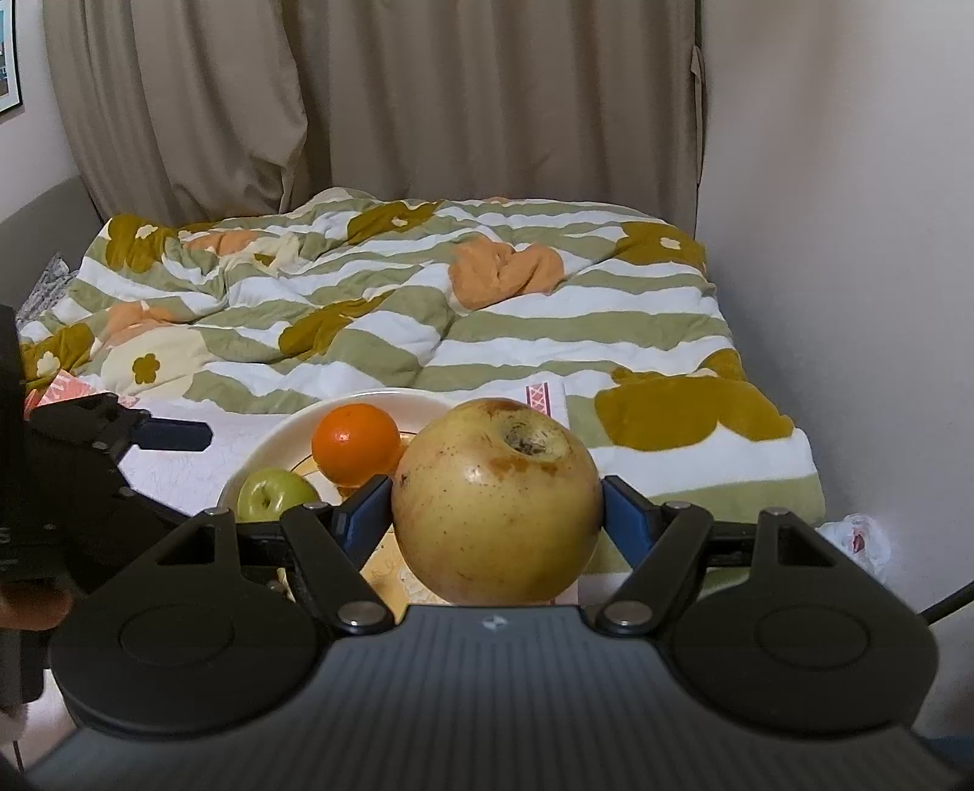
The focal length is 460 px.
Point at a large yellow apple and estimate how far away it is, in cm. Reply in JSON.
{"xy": [495, 487], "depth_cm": 10.8}
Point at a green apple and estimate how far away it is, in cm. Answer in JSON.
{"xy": [268, 493], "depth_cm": 23.4}
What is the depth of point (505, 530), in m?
0.10
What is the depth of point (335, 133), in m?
1.15
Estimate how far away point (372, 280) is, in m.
0.85
